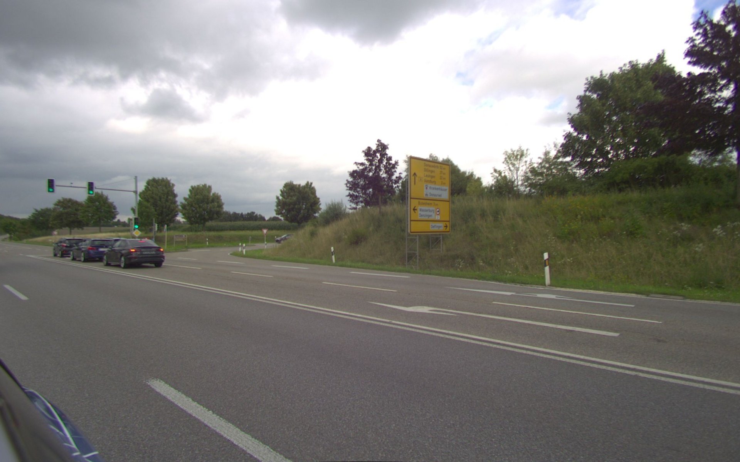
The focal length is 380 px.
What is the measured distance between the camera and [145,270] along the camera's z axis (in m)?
18.4

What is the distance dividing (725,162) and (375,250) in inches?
750

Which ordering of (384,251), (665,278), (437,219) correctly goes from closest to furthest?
(665,278) → (437,219) → (384,251)

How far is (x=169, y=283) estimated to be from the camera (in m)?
12.6

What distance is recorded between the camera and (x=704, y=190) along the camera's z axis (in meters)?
16.5

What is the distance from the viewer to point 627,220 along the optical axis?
17.1 meters

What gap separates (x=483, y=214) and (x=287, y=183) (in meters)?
60.0

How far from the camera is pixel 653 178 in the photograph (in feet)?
73.8

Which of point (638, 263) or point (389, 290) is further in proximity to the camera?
point (638, 263)

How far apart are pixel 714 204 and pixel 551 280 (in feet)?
26.1

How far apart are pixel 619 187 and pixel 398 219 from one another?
44.3 ft

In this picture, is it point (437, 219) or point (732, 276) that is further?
point (437, 219)

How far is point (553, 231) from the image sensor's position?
18.5 metres

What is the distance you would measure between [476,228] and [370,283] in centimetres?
1110

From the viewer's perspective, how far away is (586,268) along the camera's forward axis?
49.3 feet

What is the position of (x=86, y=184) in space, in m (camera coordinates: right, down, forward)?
(-26.18, -4.16, 36.20)

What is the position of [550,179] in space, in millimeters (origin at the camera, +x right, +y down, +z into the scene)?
(12953, -3387, 26806)

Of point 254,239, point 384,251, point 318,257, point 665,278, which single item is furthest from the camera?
point 254,239

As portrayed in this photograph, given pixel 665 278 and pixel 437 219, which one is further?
pixel 437 219

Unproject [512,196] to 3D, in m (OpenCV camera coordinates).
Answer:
(11.29, -2.48, 29.25)

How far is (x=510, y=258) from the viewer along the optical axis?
18.2 m

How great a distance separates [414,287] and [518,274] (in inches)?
234

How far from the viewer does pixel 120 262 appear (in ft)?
60.9
